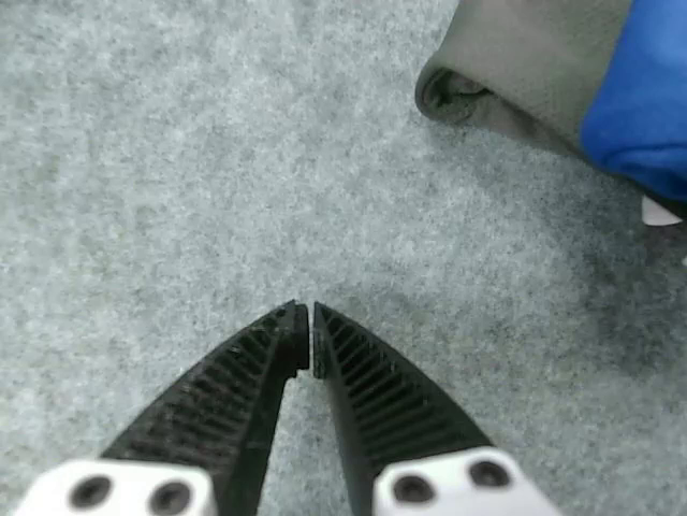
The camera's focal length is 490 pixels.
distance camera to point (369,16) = 6.8 inches
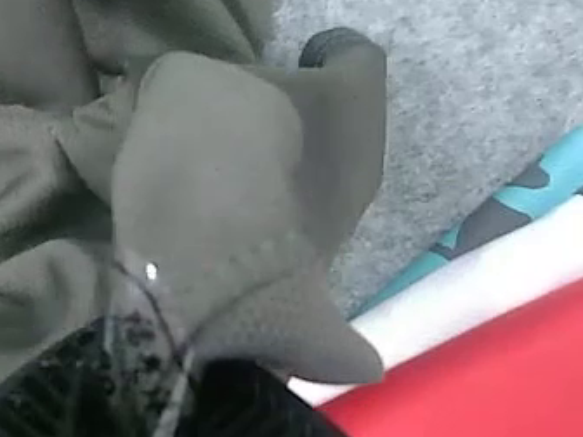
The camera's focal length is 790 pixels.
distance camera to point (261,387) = 4.5 inches
